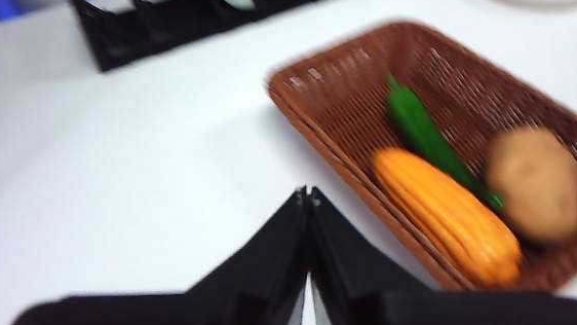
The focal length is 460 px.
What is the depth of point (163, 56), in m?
0.605
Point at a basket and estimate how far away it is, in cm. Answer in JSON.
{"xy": [333, 93], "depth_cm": 49.5}
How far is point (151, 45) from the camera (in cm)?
59.6
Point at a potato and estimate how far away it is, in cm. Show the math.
Pixel: (533, 170)
Endpoints: (533, 127), (535, 239)
Size in pixels = √((535 - 533)² + (239 - 127)²) = 112 px
Physical size ≈ 8.6 cm
Distance from the camera = focal length · physical size / size in pixels = 460 · 8.6 / 112 = 35.3 cm
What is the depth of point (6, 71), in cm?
60.1
